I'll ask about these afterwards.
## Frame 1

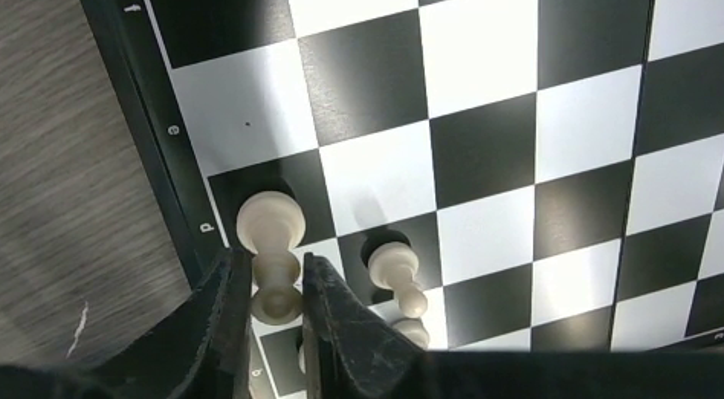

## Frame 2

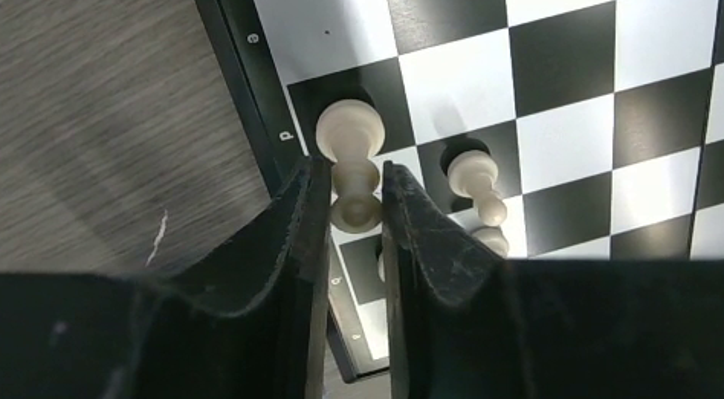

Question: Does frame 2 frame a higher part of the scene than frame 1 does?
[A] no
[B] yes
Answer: A

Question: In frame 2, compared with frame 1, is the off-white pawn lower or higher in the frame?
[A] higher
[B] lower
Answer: A

